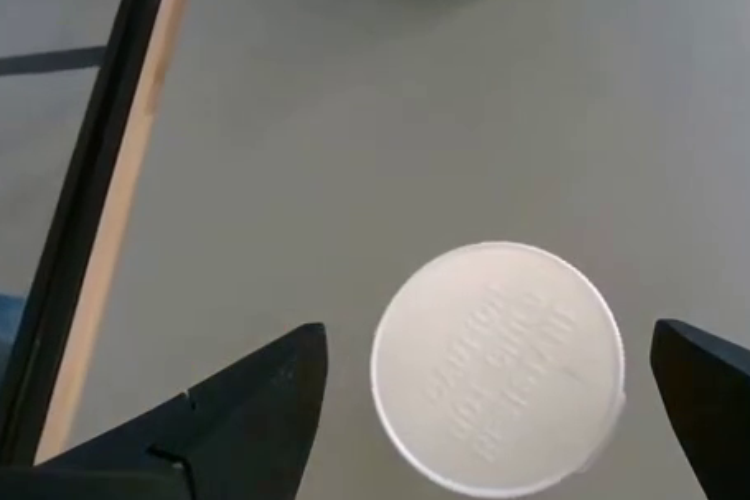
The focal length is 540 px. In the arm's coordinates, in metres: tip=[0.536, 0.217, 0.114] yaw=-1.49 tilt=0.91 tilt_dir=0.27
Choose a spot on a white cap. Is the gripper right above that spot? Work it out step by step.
White cap: at (496, 355)
Spot straight below the gripper: (502, 353)
Error right in the picture ≈ 0.001 m
Error up in the picture ≈ -0.007 m
Picture right, in the arm's axes = (cos(yaw), sin(yaw)) = (cos(-1.49), sin(-1.49)) = (0.081, -0.997)
Picture up, in the arm's axes = (-sin(yaw), cos(yaw)) = (0.997, 0.081)
Move = error right · picture right + error up · picture up = 0.001 · (0.081, -0.997) + (-0.007) · (0.997, 0.081) = (-0.007, -0.002) m
New position = tip + move = (0.536, 0.217) + (-0.007, -0.002) = (0.529, 0.215) m
Length of the move = √((-0.007)² + (-0.002)²) = 0.007 m
Lined up (within 0.02 m)? 0.007 < 0.02, so yes
